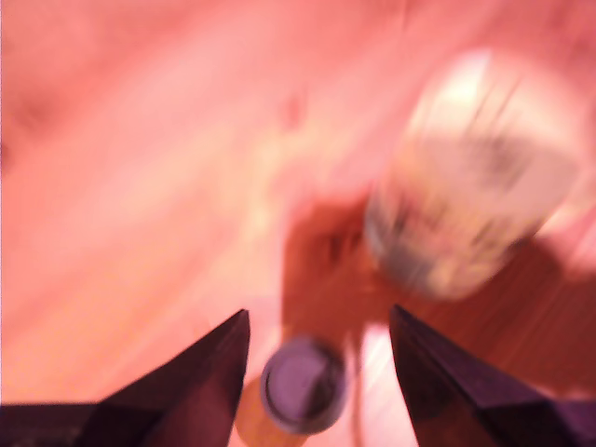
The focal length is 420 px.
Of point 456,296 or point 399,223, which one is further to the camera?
point 456,296

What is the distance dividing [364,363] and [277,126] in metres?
0.162

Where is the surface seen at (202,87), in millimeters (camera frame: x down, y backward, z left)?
(-101, -295, 74)

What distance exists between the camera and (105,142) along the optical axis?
27.0 centimetres

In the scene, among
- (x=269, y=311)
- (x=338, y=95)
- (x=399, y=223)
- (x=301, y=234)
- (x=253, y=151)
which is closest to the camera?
(x=399, y=223)

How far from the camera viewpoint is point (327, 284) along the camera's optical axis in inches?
9.32

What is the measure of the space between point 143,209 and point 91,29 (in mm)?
162

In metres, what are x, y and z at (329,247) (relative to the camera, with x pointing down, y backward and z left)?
(0.009, -0.247, -0.012)

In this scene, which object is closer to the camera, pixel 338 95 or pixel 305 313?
pixel 305 313

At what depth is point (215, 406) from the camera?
100 mm

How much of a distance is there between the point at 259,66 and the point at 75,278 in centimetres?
18.7

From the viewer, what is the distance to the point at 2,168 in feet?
0.848

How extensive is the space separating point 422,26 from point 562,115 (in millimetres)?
124

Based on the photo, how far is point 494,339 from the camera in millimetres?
228

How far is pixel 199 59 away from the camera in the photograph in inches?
12.04

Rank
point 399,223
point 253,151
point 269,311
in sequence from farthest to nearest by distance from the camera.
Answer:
1. point 253,151
2. point 269,311
3. point 399,223

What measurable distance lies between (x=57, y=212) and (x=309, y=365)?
0.176 meters

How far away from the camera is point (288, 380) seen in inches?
6.91

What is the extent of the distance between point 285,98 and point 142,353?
0.615 feet

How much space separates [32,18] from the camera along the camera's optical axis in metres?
0.315

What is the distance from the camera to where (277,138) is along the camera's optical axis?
0.279 m

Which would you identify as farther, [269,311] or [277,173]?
[277,173]

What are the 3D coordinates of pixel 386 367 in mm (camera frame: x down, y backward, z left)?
(70, -219, -41)
